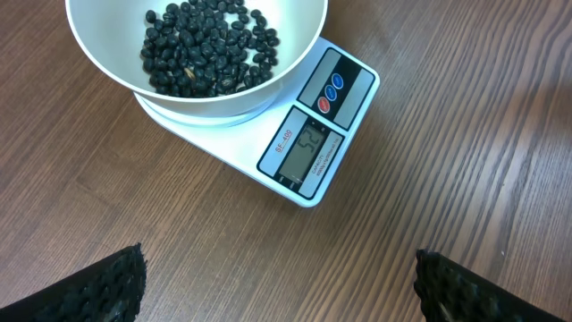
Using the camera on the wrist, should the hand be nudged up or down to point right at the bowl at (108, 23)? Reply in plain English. Go up to aim at the bowl.
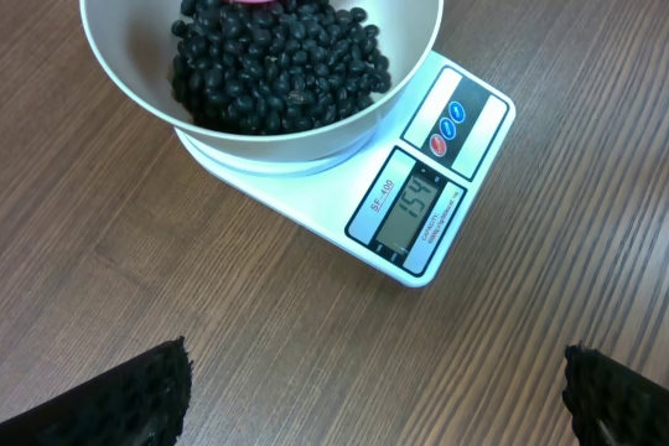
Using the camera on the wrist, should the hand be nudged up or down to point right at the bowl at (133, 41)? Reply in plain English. Go up to aim at the bowl.
